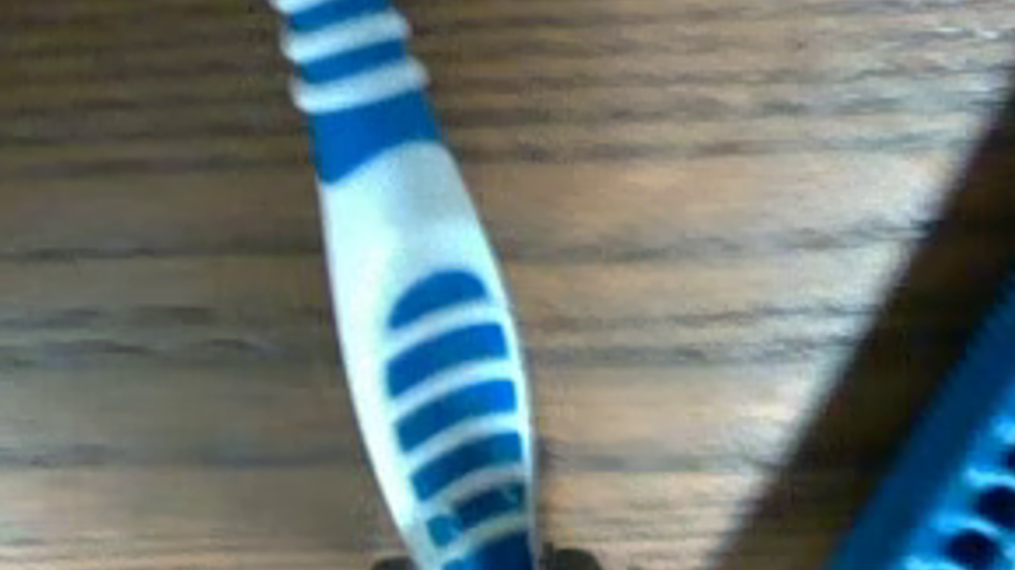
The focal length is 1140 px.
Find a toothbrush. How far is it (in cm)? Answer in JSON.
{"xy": [428, 326], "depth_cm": 9.0}
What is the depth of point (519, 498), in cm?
9.6
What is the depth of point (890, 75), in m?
0.09
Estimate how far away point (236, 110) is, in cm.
9.2
